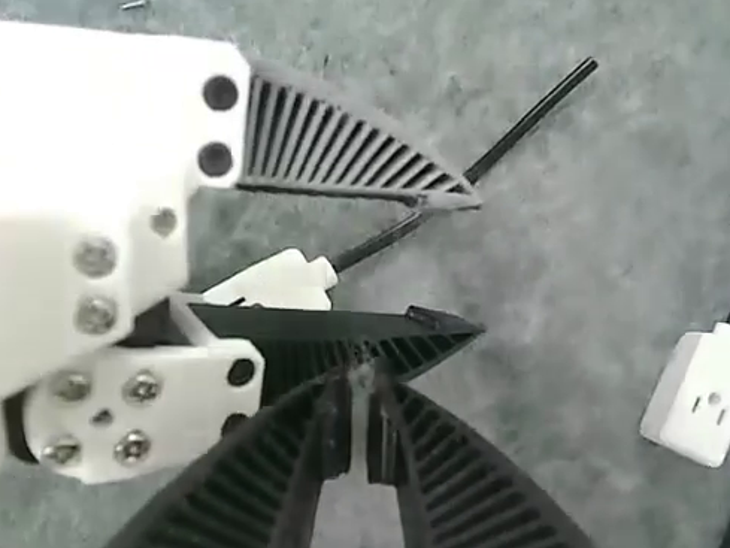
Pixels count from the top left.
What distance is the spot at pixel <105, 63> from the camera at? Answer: That's 10.1cm.
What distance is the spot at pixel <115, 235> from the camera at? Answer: That's 9.6cm.
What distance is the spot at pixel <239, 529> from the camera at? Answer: That's 8.8cm.
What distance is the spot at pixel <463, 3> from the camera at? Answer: That's 26.6cm.
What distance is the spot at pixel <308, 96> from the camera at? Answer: That's 12.6cm.
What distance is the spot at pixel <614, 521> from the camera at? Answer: That's 27.0cm.
